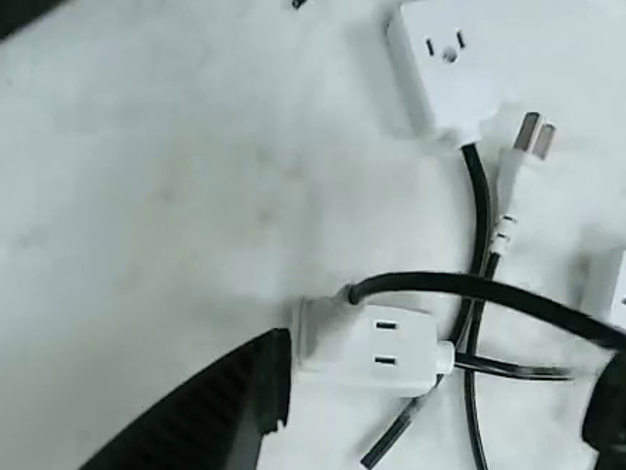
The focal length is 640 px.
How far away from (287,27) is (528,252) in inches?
5.00

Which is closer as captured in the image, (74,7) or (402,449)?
(402,449)

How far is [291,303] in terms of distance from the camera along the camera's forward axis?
0.228 meters

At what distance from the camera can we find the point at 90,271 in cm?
22.6

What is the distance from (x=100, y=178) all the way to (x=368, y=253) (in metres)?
0.100

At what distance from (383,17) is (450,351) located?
5.28 inches

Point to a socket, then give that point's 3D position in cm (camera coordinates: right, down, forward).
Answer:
[375, 348], at (2.1, 3.8, 21.4)

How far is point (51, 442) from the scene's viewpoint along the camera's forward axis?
0.691 feet

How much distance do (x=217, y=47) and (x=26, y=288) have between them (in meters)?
0.112

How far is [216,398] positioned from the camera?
0.113m

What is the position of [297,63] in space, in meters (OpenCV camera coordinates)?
(-0.006, -0.066, 0.251)

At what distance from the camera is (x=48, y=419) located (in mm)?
212

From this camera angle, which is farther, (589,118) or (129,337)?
(589,118)

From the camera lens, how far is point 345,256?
234 mm

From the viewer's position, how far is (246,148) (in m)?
0.241

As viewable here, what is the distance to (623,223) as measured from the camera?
0.807ft

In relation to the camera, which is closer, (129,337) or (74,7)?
(129,337)

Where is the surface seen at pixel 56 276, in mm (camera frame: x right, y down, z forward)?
(-88, 14, 224)
